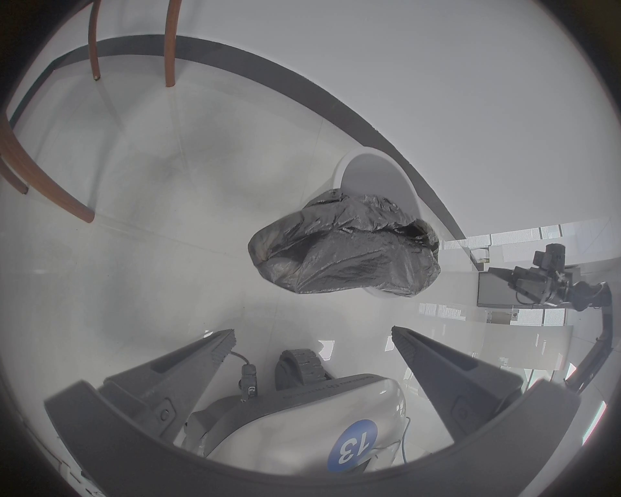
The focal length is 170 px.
* **the surface at (x=222, y=382) camera range (cm):** 28.5
* **the surface at (x=443, y=243) camera distance (cm):** 96.6
* **sensor-to-surface at (x=314, y=279) distance (cm):** 14.3
* **shallower of the surface at (x=242, y=348) and the surface at (x=277, y=158):** surface at (x=242, y=348)
